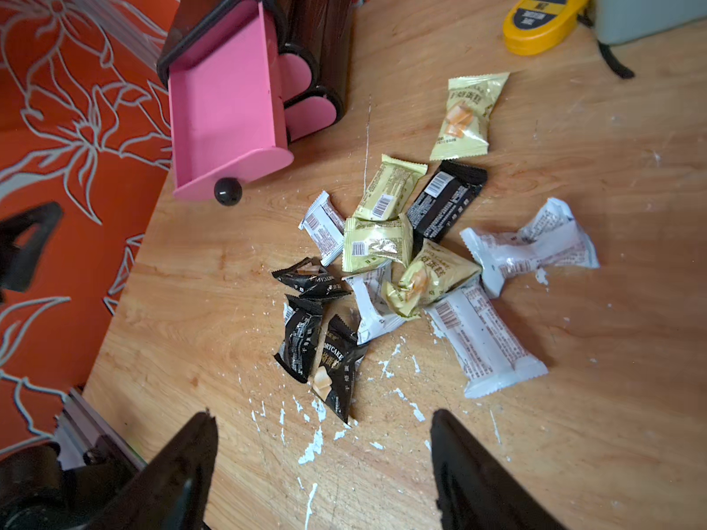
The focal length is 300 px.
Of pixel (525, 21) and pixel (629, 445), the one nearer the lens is pixel (629, 445).
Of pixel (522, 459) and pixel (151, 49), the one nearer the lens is pixel (522, 459).
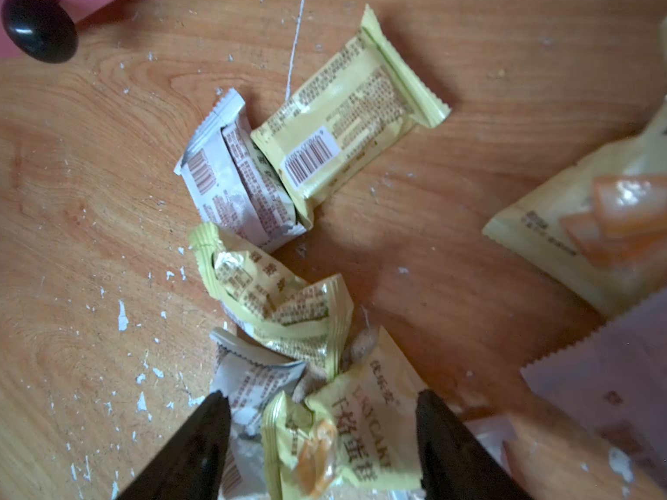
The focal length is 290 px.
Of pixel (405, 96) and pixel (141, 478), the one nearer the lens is pixel (141, 478).
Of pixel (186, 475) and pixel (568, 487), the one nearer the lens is pixel (186, 475).
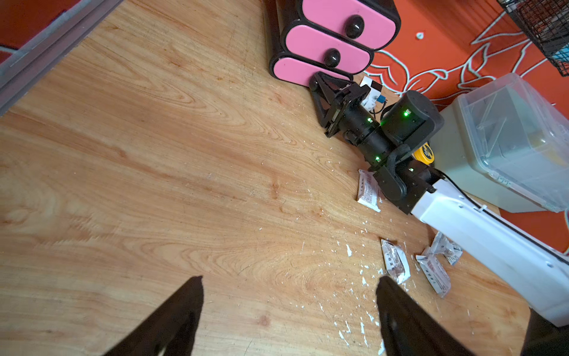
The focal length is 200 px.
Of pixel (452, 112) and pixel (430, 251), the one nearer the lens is pixel (430, 251).
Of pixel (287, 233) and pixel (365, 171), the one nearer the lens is pixel (287, 233).
